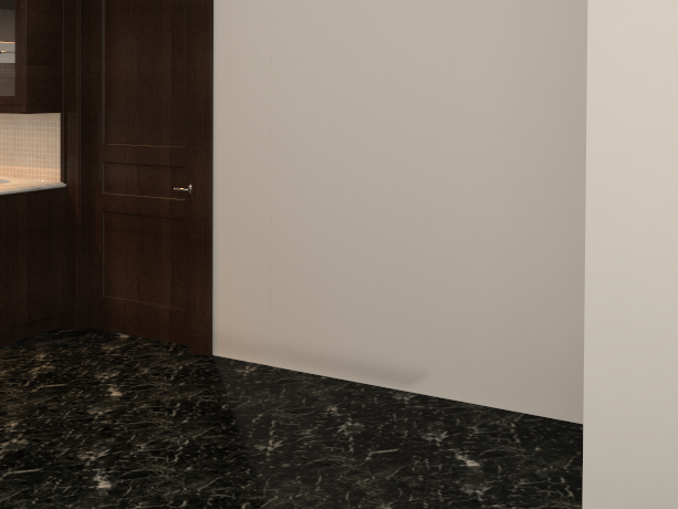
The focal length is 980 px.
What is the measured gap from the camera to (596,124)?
3327 mm

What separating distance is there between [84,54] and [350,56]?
6.17 ft

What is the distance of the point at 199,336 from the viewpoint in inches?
221

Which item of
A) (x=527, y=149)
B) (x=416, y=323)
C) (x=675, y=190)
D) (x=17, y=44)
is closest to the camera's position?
(x=675, y=190)

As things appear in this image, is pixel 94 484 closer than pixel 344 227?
Yes

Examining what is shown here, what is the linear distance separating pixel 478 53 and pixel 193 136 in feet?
5.78

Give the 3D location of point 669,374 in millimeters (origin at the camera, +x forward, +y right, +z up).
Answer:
(3352, 1088, -386)

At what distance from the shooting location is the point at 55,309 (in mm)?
6087

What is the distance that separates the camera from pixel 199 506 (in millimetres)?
3716

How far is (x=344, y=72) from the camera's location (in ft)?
16.2

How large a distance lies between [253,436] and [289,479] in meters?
0.48

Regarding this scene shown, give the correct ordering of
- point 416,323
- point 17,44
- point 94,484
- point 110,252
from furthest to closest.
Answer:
point 110,252, point 17,44, point 416,323, point 94,484

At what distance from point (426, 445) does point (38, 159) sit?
10.5 feet

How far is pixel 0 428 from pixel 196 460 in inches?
38.4

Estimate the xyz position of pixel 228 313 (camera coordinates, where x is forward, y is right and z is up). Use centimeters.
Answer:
(553, -62, -32)

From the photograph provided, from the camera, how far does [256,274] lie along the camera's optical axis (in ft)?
17.7

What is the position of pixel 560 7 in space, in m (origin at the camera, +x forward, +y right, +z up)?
(4.34, 1.01, 1.11)

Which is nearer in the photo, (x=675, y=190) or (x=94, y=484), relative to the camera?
(x=675, y=190)

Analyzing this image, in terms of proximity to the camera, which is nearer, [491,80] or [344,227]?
[491,80]

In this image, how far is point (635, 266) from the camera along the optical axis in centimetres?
335

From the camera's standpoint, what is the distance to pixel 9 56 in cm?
570

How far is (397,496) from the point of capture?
383cm

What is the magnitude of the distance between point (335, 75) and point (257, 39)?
1.74 feet
